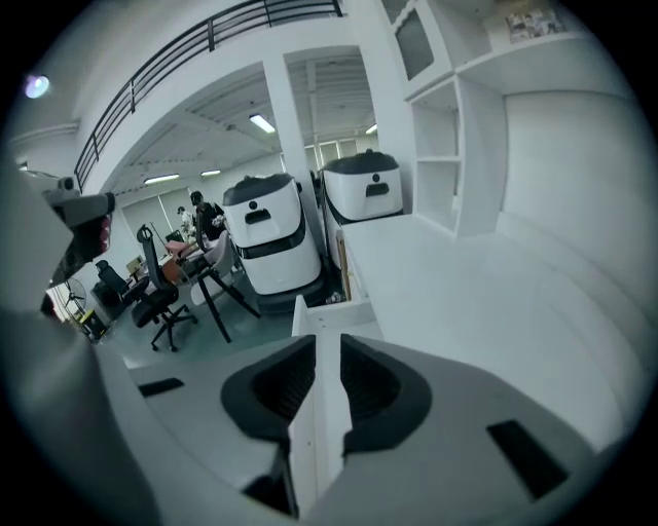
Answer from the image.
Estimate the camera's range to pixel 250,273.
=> About 111.7 cm
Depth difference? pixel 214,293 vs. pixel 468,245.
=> About 62.3 cm
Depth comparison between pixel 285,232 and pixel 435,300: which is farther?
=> Pixel 285,232
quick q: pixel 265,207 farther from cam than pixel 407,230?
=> Yes
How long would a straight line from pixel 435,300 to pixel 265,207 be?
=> About 94.9 cm
